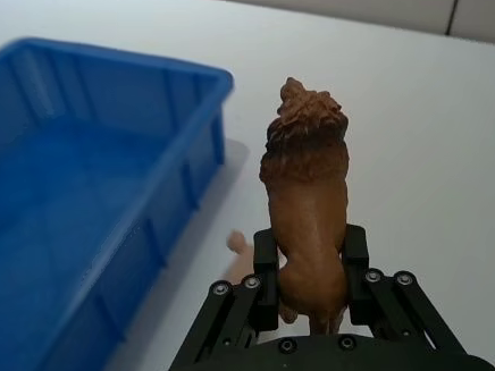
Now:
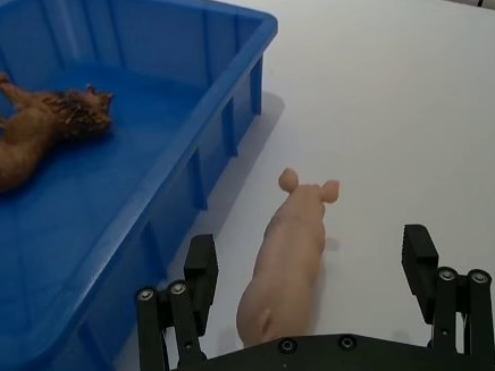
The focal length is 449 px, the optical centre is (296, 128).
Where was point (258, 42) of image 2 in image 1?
[214, 99]
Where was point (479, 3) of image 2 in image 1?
[447, 32]
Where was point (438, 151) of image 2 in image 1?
[396, 192]
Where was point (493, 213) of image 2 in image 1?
[445, 256]
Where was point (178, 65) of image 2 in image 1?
[145, 118]
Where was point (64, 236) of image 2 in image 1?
[30, 299]
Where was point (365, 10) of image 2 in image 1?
[333, 46]
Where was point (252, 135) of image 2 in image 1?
[216, 185]
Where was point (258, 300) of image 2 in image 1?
out of view
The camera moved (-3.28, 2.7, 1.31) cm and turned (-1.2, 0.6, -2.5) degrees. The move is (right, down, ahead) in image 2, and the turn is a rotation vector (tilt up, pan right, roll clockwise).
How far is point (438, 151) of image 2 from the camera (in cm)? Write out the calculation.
Match in image 1: (396, 192)
Lens distortion: small
With the camera's turn undone = (396, 192) rotated by (1.2, -0.6, 2.5) degrees = (388, 186)
Parallax in x = 388 - 438 = -50 px
Pixels from centre = 388 - 296 = 92 px
Depth = (focal length * move right - pixels from centre * move ahead) / parallax = (449 * (-3.28) - 92 * 1.31) / (-50) = (-1472.72 - 120.52) / (-50) = -1593.24 / (-50) = 31.9 cm
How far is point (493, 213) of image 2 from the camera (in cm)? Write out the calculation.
Match in image 1: (445, 256)
Lens distortion: small
With the camera's turn undone = (445, 256) rotated by (1.2, -0.6, 2.5) degrees = (433, 252)
Parallax in x = 433 - 493 = -60 px
Pixels from centre = 433 - 296 = 137 px
Depth = (focal length * move right - pixels from centre * move ahead) / parallax = (449 * (-3.28) - 137 * 1.31) / (-60) = (-1472.72 - 179.47) / (-60) = -1652.19 / (-60) = 27.5 cm
